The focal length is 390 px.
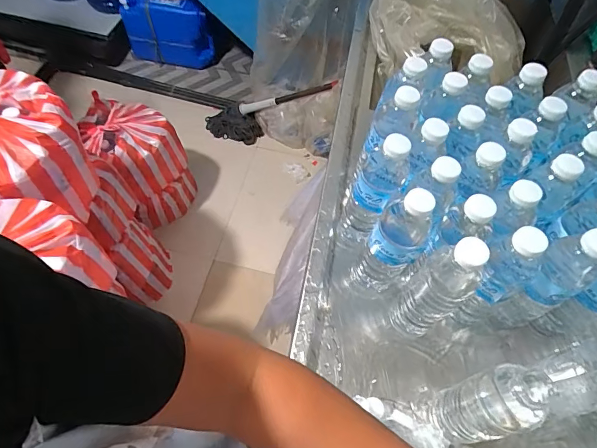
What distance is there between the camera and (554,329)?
1.786 ft

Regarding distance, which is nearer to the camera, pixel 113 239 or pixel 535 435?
pixel 535 435

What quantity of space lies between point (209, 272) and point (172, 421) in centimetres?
130.3

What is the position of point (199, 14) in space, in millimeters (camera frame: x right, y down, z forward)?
(-482, -1023, 1919)

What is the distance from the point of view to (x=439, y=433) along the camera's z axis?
1.529 ft

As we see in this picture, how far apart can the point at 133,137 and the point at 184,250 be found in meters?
0.478

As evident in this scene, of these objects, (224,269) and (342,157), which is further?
(224,269)

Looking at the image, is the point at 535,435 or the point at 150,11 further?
the point at 150,11

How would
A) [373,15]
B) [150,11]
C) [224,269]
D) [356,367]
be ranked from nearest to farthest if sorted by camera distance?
[356,367] < [373,15] < [224,269] < [150,11]

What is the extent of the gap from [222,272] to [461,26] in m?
1.150

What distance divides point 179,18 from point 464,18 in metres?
1.525

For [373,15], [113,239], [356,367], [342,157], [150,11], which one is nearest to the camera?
[356,367]

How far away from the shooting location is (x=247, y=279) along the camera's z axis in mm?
1551

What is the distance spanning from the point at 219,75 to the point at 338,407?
84.88 inches

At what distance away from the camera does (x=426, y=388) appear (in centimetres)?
53.3

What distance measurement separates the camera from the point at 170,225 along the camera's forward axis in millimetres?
1561

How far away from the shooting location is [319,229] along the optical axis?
62.6 centimetres

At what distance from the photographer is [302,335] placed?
0.531 meters

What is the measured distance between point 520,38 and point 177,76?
172.1cm

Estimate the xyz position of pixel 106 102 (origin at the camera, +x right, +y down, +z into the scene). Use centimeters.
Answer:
(-65.8, -41.7, 134.9)

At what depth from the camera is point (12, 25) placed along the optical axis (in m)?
2.108

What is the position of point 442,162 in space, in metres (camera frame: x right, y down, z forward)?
(0.164, -0.070, 0.448)

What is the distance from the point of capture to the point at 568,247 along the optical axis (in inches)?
16.77
